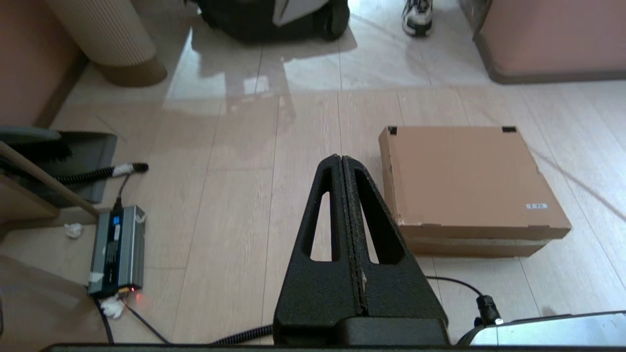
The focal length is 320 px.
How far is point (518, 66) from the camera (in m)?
1.03
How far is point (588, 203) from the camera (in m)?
0.82
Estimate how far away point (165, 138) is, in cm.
104.2
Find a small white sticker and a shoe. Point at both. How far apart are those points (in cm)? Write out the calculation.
Small white sticker: pixel (538, 206), depth ≈ 66.1 cm
Shoe: pixel (420, 22), depth ≈ 121.0 cm
Difference in the image plane ≈ 66.4 cm
Depth difference = 121.0 - 66.1 = 54.9 cm
Distance = √(difference in the image plane² + depth difference²) = √(66.4² + 54.9²) = 86.2 cm
